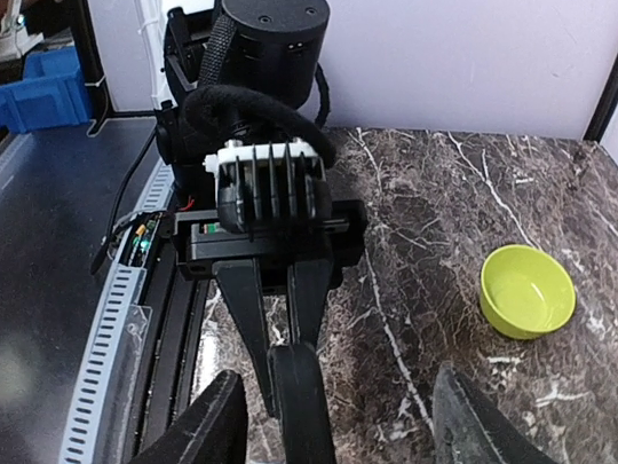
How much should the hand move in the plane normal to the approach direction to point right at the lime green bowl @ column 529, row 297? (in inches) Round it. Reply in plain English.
To line the gripper up with the lime green bowl @ column 529, row 297 in its own frame, it should move 9 inches to the right and 8 inches down.

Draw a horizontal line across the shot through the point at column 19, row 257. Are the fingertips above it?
No.

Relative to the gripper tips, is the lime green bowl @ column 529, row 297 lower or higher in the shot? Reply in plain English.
In the shot, the lime green bowl @ column 529, row 297 appears higher than the gripper tips.

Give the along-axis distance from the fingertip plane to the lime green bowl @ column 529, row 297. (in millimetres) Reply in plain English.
Along where the gripper points, the separation between its tips and the lime green bowl @ column 529, row 297 is 253 millimetres.

